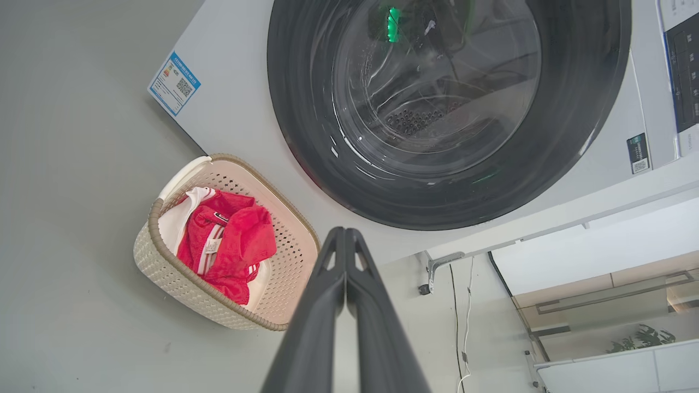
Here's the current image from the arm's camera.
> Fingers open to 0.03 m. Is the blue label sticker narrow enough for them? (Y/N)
N
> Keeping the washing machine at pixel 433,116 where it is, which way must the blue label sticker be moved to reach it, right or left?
right
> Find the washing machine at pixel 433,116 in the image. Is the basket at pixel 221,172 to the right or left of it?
left
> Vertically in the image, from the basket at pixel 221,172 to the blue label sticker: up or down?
up
